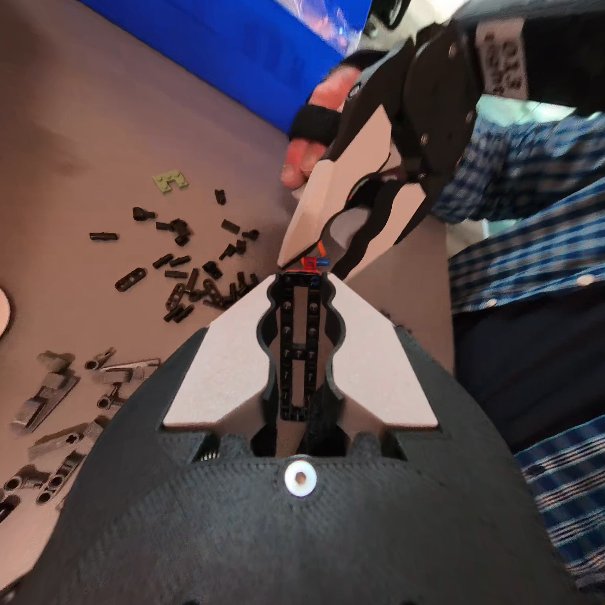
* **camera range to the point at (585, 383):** 21 centimeters
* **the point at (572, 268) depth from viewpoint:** 25 centimeters
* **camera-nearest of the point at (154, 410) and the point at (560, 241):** the point at (154, 410)
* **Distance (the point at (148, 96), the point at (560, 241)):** 44 centimeters
